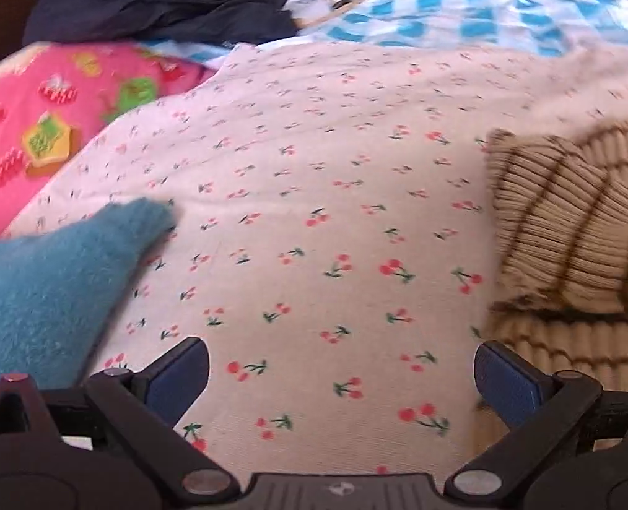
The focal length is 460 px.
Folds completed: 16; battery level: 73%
Query: Can you tell how far the spot at pixel (234, 334) is from the camera, in cm?
Result: 21.0
Query: Is the spot at pixel (522, 239) in excess of 30 centimeters from the lens? Reply YES or NO.
Result: NO
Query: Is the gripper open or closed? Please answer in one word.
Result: Open
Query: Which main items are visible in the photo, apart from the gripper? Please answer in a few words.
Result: Printed sheet, pillows, striped fabric, dark cloth
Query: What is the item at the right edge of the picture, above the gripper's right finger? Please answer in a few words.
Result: Tan and brown striped knitted fabric
Query: Estimate how far from the lens the cherry-print bedsheet seen at (311, 191) is. Measure in cm.
Result: 29.3
Query: I'm trying to figure out if the spot at pixel (619, 198) or the pink patterned pillow seen at (46, 129) is closer to the camera. Which?
Result: spot at pixel (619, 198)
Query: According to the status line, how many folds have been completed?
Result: A total of 16 folds have been completed.
